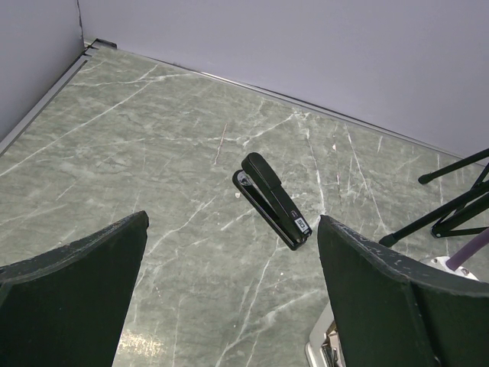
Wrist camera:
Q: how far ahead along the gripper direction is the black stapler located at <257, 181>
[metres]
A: Around 0.202 meters
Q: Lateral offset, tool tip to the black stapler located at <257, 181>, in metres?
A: Right by 0.023 meters
